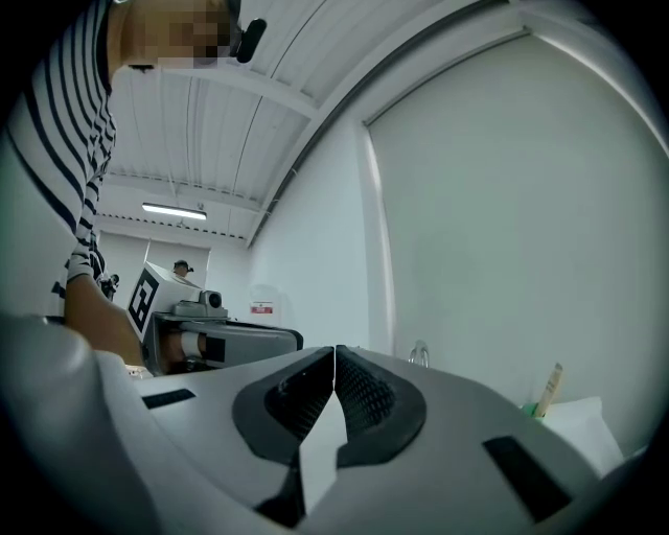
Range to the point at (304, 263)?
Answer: approximately 44.8 in
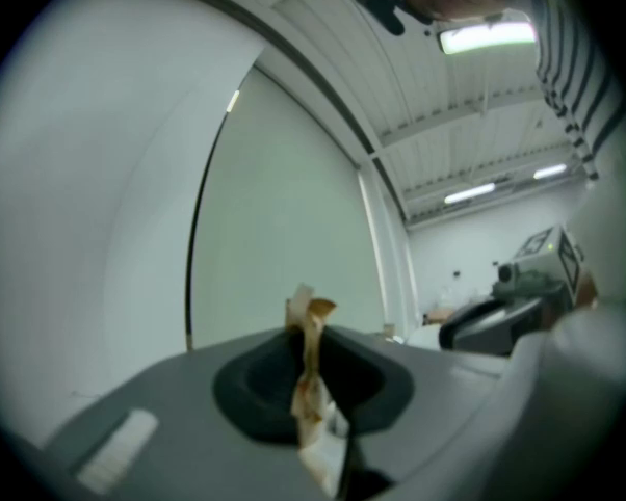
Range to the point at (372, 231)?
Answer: approximately 62.1 in
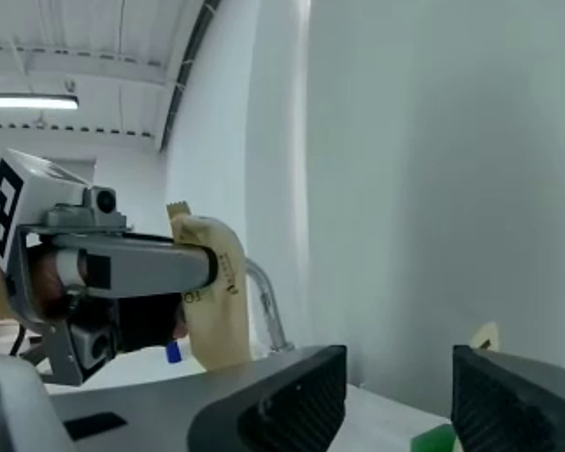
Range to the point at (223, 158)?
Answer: approximately 34.6 in
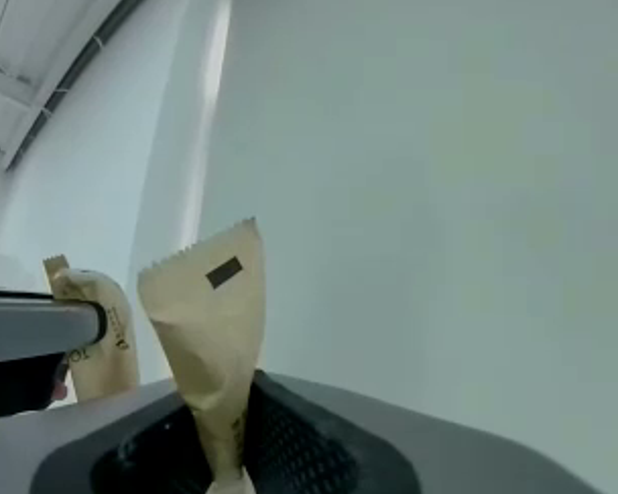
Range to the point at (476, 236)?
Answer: approximately 17.5 in
